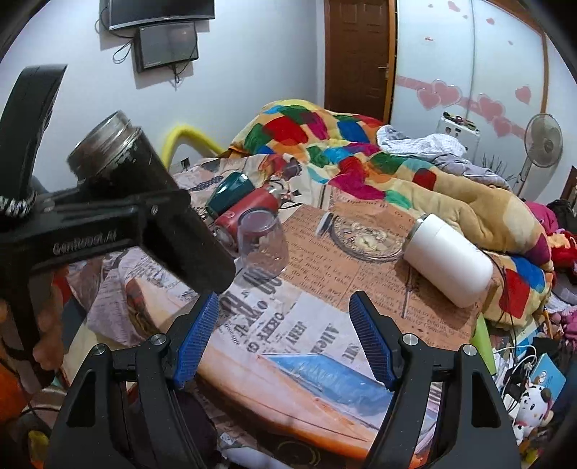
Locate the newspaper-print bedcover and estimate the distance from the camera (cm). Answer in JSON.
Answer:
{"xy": [289, 336], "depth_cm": 25.6}

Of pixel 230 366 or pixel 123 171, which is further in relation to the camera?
pixel 230 366

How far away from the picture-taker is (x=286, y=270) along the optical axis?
327mm

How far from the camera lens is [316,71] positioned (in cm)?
219.4

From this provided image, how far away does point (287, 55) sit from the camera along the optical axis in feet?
5.517

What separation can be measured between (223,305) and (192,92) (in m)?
1.438

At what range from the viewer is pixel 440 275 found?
0.243 m

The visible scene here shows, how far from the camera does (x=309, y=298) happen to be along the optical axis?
0.291m

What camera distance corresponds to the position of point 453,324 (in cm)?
22.7

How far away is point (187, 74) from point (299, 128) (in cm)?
94.7

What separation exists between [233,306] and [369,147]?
2.551 ft

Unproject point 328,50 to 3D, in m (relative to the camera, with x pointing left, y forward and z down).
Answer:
(-0.575, 1.963, -2.311)

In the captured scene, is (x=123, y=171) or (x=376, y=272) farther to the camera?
(x=376, y=272)

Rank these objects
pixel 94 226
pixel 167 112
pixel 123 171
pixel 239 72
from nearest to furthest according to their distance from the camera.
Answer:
pixel 94 226, pixel 123 171, pixel 167 112, pixel 239 72

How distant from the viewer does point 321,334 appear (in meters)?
0.253

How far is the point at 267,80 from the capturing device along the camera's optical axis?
1649 millimetres

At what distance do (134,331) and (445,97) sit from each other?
7.679 ft

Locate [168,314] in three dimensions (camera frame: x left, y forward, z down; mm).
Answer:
(165, 283, 110)
